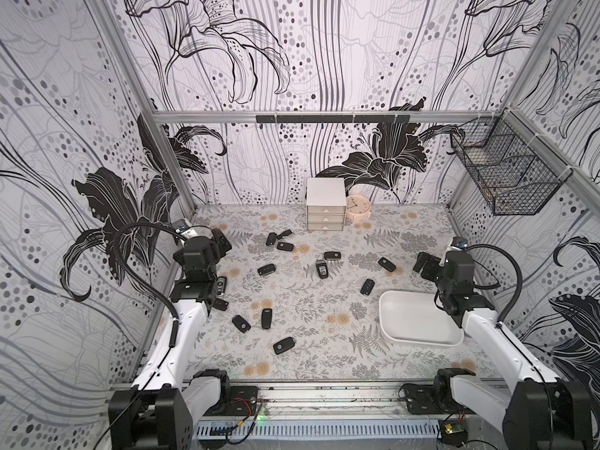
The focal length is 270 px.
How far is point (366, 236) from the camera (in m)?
1.122
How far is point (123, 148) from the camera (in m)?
0.814
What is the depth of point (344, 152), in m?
1.073
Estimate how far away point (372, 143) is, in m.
1.043
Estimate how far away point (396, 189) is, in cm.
121.6
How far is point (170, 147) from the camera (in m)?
1.031
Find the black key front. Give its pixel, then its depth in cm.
(282, 346), 83.4 cm
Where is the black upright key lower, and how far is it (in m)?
(266, 313), 0.903 m
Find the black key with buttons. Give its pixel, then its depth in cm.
(270, 268), 101.9 cm
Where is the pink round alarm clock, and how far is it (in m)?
(357, 206), 1.198 m
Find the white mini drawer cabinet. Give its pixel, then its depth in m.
(326, 196), 1.069 m
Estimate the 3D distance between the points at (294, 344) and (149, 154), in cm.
80.2
